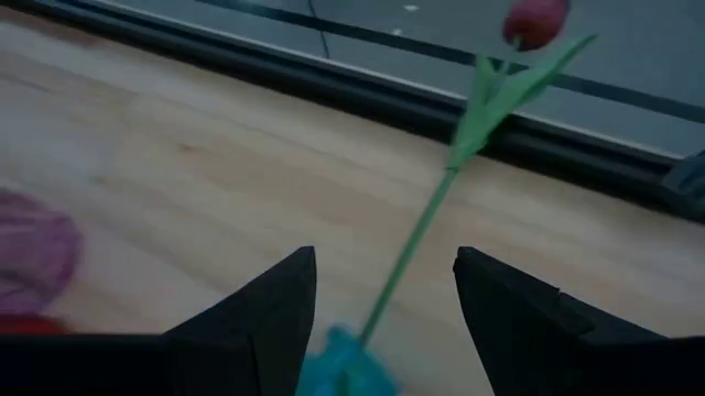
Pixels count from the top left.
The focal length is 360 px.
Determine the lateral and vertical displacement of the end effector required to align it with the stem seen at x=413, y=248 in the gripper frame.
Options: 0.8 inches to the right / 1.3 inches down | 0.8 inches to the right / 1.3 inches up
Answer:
0.8 inches to the right / 1.3 inches down
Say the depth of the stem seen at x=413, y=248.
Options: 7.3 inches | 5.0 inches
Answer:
7.3 inches
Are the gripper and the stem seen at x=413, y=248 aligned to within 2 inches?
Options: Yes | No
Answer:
Yes
